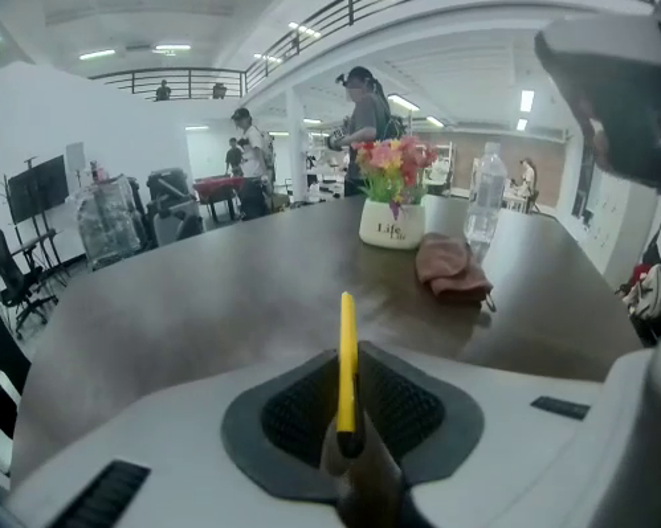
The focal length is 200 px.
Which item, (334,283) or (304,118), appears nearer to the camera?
(334,283)

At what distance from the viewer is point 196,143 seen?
12.594 feet

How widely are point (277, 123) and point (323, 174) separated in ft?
8.954

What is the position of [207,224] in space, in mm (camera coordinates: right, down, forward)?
(-2319, -714, 3422)

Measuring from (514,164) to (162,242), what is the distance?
6651mm

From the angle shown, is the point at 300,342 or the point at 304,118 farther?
the point at 304,118

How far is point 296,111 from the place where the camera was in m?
3.058

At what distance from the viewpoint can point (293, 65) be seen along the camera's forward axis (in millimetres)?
2481

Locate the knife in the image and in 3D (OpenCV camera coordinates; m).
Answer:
(346,359), at (0.008, 0.054, 0.107)

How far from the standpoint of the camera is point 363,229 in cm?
36.4

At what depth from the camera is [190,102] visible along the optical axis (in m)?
3.258

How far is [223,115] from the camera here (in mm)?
3952

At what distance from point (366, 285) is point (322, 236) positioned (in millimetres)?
195

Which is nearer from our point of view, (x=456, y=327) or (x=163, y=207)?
(x=456, y=327)

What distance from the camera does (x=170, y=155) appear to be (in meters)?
2.604

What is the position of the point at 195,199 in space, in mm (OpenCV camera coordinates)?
(-1632, -751, 2100)

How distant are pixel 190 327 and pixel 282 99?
482.2cm

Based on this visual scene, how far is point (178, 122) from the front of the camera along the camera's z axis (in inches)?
102.43
